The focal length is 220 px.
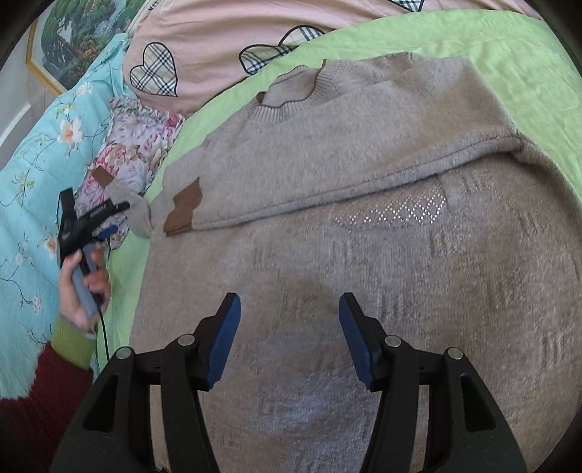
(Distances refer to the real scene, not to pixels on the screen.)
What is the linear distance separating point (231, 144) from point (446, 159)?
10.91 inches

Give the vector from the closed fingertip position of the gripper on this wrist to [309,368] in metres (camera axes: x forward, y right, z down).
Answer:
(-0.013, 0.011, 0.039)

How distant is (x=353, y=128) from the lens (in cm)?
18.9

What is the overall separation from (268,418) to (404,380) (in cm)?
9.9

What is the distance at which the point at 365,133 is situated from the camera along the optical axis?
0.588 feet

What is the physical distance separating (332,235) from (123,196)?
570 millimetres

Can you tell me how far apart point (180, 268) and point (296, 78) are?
0.953ft

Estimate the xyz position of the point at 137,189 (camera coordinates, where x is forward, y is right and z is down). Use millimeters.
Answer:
(498, -411, -136)

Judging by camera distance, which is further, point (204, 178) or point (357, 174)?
point (204, 178)

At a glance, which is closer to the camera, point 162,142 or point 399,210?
point 399,210

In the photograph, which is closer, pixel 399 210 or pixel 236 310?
pixel 236 310

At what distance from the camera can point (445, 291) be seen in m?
0.10

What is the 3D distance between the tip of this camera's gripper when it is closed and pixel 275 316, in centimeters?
2.4

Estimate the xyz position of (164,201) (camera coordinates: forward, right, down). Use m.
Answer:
(0.366, -0.230, -0.070)

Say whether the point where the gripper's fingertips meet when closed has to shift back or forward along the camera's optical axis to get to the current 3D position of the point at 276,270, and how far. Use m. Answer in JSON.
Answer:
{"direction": "forward", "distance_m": 0.034}

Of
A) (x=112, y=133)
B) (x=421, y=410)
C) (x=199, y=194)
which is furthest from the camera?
(x=112, y=133)

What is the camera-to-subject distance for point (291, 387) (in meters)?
0.11

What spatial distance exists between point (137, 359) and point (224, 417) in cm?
9.2

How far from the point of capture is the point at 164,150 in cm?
53.9

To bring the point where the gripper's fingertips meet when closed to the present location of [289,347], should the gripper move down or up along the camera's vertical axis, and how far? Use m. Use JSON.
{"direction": "down", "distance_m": 0.031}

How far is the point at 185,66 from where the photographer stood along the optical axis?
14.82 inches

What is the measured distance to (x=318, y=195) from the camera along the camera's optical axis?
173 mm

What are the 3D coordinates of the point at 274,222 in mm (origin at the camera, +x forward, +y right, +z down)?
(186, -11, -14)

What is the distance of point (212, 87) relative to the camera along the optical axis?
0.44m

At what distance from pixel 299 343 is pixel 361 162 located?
0.14 m

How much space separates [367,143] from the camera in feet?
0.57

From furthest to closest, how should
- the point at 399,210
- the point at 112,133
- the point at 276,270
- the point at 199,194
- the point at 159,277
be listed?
the point at 112,133, the point at 199,194, the point at 159,277, the point at 276,270, the point at 399,210
